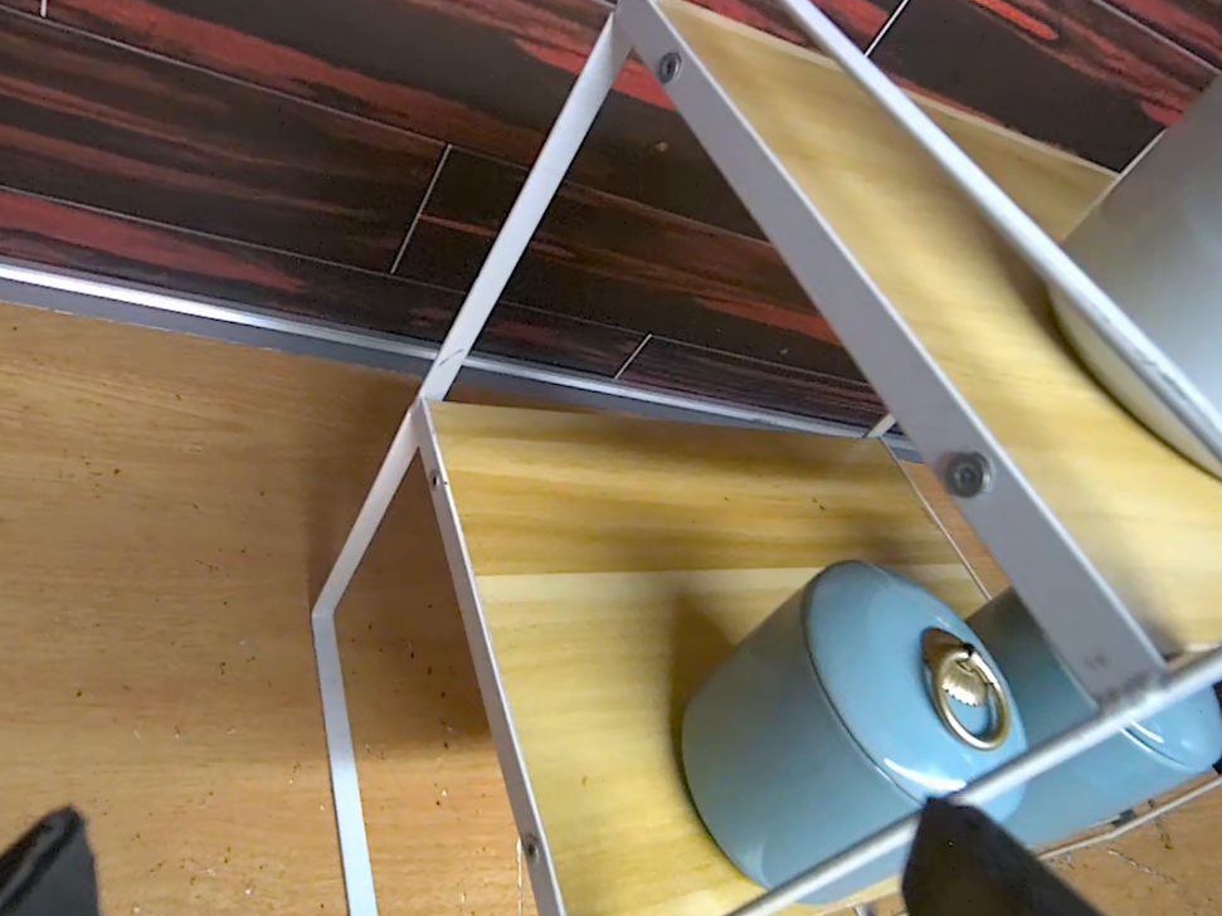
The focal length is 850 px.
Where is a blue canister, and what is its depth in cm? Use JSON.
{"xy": [853, 717], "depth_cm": 22.7}
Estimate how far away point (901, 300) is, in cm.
17.3
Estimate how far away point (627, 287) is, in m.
0.627
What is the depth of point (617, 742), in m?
0.280
